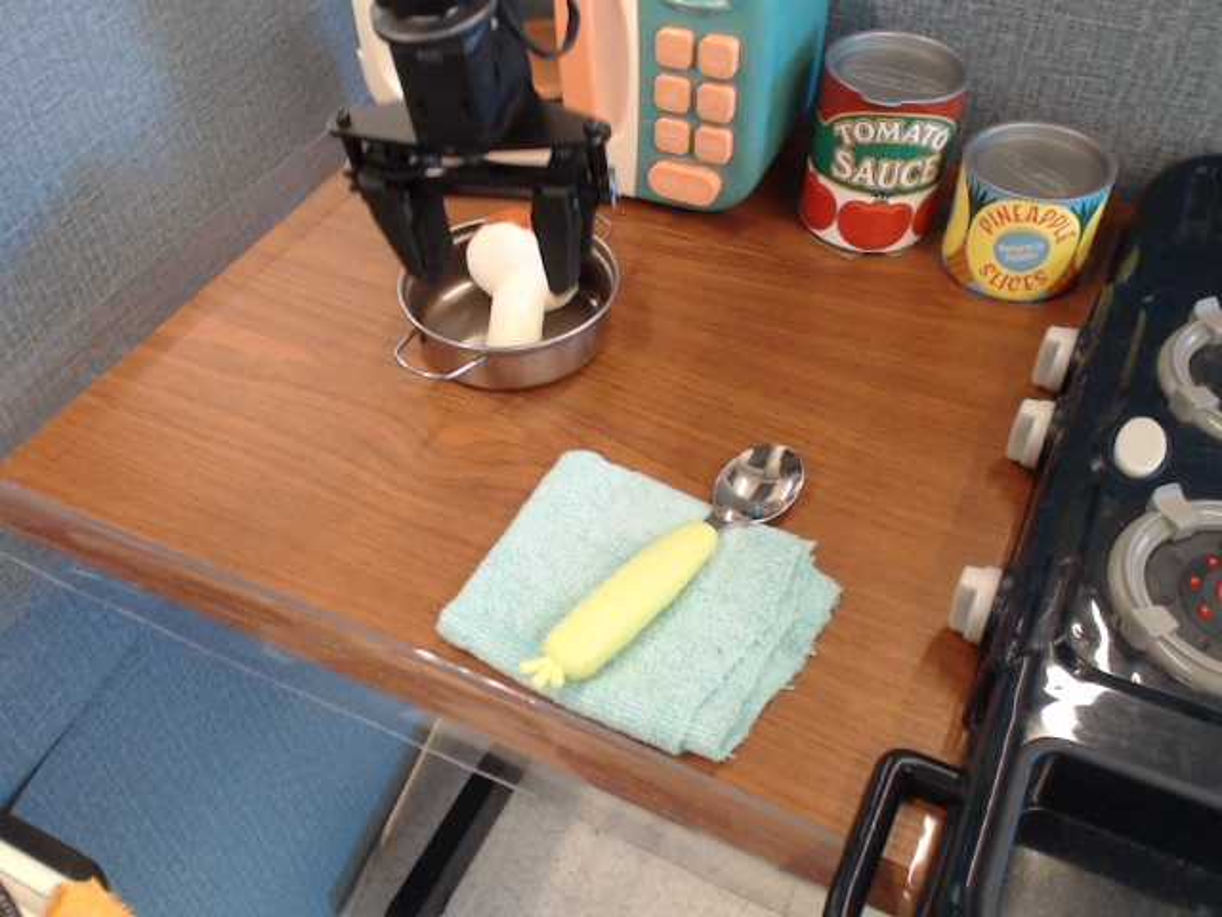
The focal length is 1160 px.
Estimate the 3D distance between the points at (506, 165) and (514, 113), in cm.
1.9
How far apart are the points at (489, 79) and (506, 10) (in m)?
0.03
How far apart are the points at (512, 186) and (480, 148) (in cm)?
2.2
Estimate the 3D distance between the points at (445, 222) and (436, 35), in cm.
10.7
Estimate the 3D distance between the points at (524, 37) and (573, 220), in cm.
6.6
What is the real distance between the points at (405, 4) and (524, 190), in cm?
7.5
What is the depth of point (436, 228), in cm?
44.2
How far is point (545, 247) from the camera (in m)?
0.41
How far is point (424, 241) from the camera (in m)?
0.43
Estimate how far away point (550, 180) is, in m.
0.39
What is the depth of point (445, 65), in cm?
36.6
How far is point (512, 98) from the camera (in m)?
0.40
